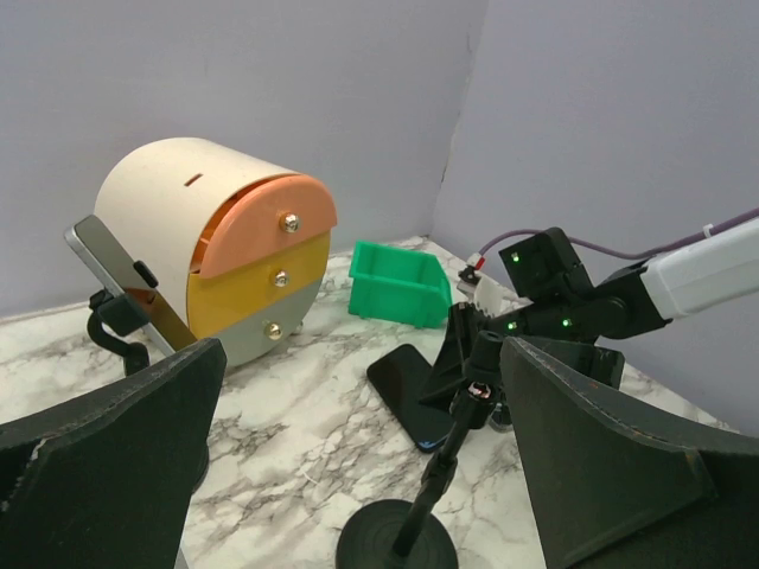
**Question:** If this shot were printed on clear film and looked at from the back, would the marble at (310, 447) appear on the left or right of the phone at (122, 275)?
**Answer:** left

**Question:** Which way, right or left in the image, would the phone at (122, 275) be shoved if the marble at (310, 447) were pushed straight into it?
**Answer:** left

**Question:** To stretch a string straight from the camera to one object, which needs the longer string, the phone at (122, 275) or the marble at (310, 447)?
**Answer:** the marble

